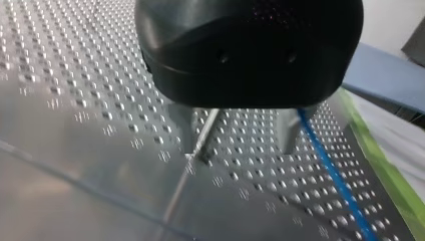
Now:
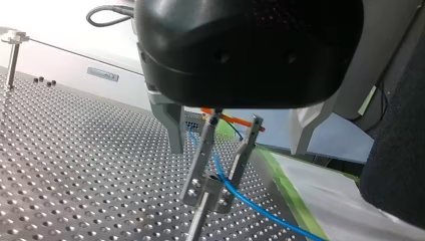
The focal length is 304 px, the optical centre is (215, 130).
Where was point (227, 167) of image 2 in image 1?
hidden
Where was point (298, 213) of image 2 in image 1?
[360, 134]
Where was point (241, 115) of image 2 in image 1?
hidden
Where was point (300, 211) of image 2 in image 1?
[362, 134]
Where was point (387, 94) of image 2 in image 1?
out of view
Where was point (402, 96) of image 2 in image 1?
out of view
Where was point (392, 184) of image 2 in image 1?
out of view
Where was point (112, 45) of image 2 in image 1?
out of view
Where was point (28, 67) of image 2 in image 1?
out of view
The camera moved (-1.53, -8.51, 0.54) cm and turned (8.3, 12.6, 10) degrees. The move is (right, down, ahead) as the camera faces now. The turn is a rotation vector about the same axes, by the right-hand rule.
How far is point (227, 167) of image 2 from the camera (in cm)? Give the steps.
In image 1: hidden, so can't triangulate
Estimated depth ≈ 58.8 cm
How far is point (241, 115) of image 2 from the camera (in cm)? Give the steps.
In image 1: hidden, so can't triangulate
Estimated depth ≈ 105.4 cm
